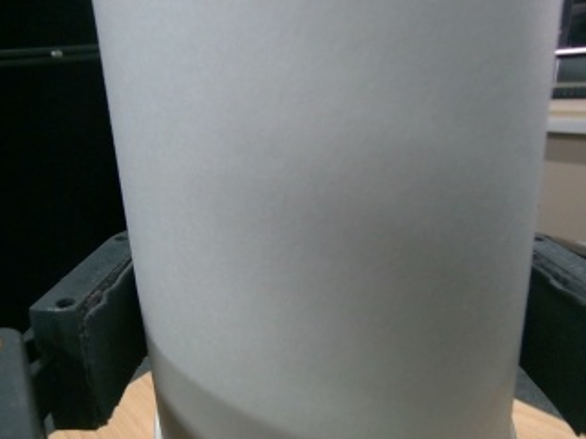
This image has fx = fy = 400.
Between pixel (354, 191) and pixel (54, 156), which is at greater depth?
pixel (54, 156)

Does the camera see pixel (74, 251) at a greater distance than the cup wall @ (332, 203)? Answer yes or no.
Yes.

Where along the depth axis is pixel (572, 216), counting from the camera (millimetres)? Number only.
1266

